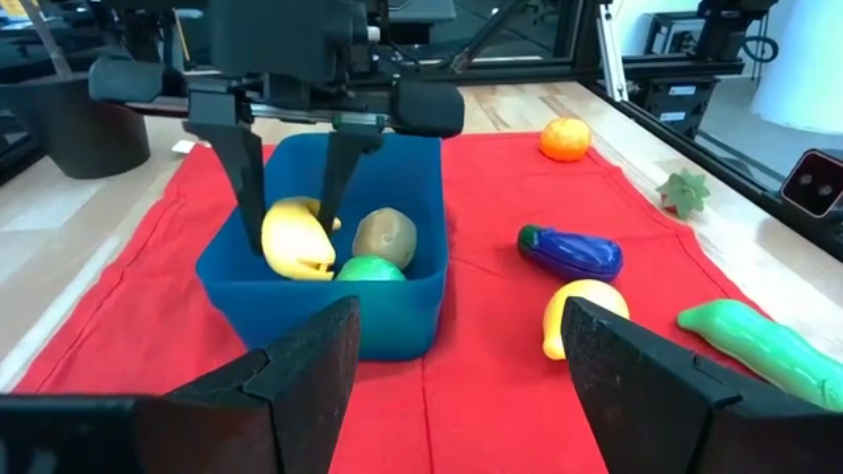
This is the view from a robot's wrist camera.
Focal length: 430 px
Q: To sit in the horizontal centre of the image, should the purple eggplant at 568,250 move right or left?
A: left
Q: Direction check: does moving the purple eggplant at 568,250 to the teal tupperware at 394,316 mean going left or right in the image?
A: left
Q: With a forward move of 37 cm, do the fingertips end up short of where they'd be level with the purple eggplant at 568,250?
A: no
